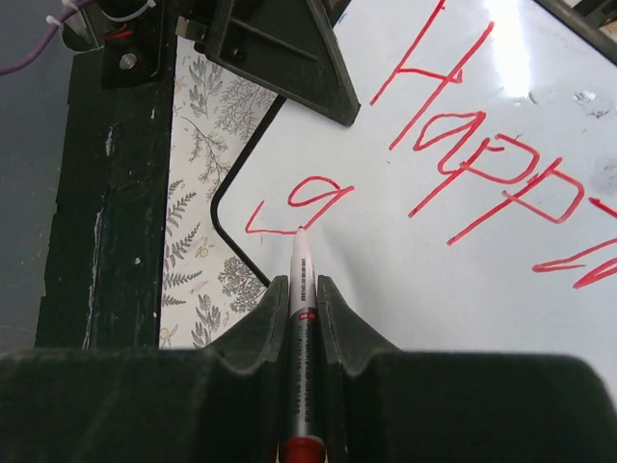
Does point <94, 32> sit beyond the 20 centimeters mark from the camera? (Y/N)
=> Y
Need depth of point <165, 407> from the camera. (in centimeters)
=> 3.1 centimeters
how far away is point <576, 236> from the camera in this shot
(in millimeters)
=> 166 millimeters
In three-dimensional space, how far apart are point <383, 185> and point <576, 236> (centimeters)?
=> 9.1 centimeters
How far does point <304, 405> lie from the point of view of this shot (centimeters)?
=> 8.6 centimeters
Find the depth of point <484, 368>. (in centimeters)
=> 3.3 centimeters
